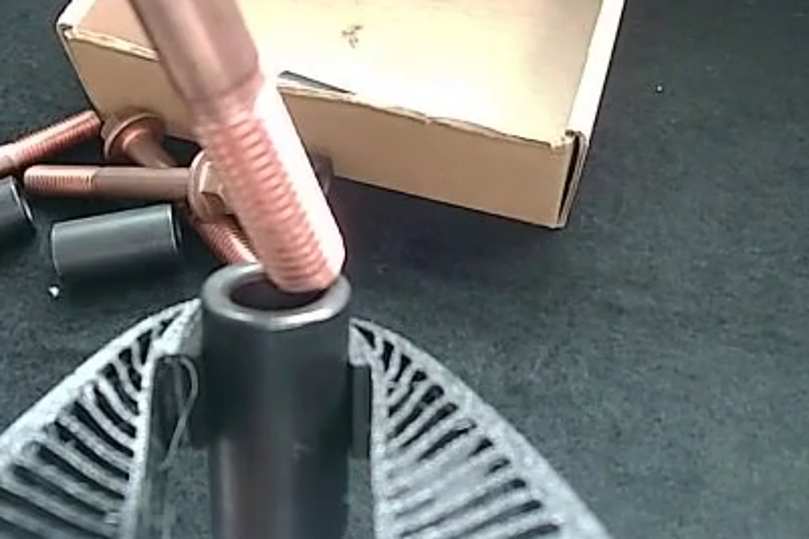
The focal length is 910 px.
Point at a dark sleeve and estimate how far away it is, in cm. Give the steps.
Position in the image: (275, 435)
Opposite edges: (192, 412), (351, 421)
Span in pixels = sqrt((351 - 192)^2 + (421 - 412)^2) = 159 px
True span: about 2.1 cm
Depth = focal length * true span / span in pixels = 910 * 2.1 / 159 = 12.0 cm
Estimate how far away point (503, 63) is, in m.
0.311
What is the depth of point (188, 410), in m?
0.119
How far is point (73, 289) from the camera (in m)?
0.282
